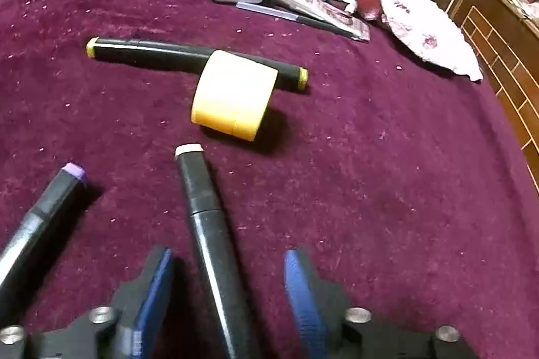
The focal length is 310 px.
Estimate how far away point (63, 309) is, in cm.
10.5
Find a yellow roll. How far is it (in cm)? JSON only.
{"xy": [233, 96], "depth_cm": 13.5}
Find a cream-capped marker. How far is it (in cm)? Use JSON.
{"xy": [223, 281], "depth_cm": 11.0}
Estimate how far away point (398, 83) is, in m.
0.223
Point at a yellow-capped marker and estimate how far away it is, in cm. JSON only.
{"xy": [152, 53], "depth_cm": 18.0}
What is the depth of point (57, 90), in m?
0.167
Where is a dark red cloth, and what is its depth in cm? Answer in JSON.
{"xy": [396, 200], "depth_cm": 15.8}
